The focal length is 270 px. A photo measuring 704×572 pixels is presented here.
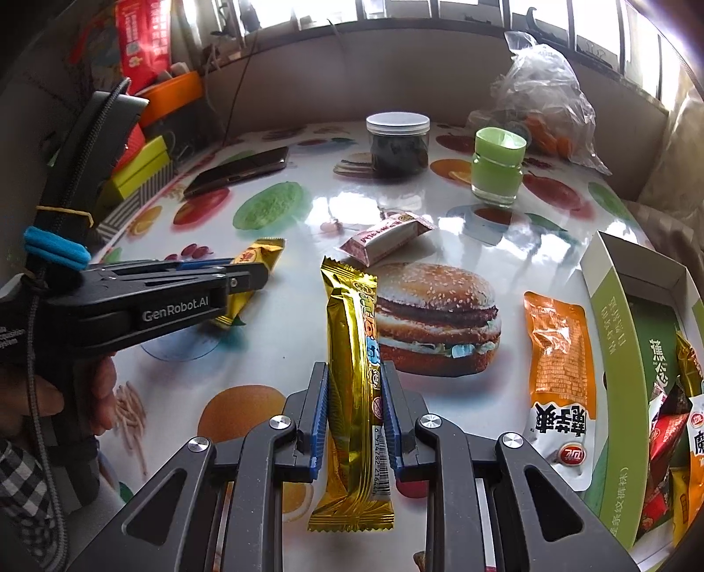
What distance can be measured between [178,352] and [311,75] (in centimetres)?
54.4

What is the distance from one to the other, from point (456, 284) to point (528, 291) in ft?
0.166

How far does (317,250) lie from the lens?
0.673ft

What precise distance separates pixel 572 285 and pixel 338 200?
0.219 meters

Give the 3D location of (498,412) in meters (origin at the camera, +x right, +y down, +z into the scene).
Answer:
(0.075, 0.058, 0.114)

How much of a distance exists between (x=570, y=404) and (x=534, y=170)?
307 mm

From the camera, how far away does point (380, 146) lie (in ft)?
0.842

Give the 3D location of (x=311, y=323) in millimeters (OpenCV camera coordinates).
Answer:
(-24, 14, 164)

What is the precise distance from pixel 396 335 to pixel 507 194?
0.180 m

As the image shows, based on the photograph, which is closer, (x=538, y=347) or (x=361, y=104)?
(x=538, y=347)

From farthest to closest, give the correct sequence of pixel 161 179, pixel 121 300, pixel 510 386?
pixel 161 179 → pixel 510 386 → pixel 121 300

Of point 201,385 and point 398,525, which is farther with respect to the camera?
point 201,385

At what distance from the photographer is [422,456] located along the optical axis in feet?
0.215

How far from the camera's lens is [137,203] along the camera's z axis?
14.27 inches

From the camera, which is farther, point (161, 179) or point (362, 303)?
point (161, 179)

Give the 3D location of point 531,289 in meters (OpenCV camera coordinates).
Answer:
(0.125, -0.007, 0.157)

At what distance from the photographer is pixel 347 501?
78 mm

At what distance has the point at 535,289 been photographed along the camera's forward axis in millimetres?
157

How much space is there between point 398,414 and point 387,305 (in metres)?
0.092

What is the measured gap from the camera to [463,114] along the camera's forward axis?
0.388 metres

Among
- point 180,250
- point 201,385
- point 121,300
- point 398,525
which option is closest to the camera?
point 121,300

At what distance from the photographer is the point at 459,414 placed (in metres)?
0.118

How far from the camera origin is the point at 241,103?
451 millimetres
